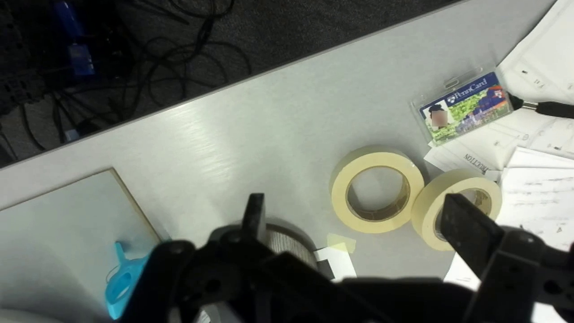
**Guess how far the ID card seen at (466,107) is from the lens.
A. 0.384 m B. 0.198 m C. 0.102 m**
A. 0.384 m

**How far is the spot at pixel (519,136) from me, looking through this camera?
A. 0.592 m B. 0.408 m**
B. 0.408 m

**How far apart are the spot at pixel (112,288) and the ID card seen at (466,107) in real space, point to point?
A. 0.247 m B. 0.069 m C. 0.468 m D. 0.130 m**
C. 0.468 m

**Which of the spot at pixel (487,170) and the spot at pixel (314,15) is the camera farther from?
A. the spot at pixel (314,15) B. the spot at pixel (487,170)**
A. the spot at pixel (314,15)

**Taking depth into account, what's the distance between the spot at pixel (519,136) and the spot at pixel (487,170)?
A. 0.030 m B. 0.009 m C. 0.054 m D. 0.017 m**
C. 0.054 m

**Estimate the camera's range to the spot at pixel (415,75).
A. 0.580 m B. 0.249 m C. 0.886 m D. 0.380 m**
D. 0.380 m

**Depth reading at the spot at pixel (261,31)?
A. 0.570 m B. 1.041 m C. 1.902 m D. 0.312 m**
B. 1.041 m

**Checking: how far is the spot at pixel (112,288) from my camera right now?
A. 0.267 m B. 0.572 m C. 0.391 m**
C. 0.391 m

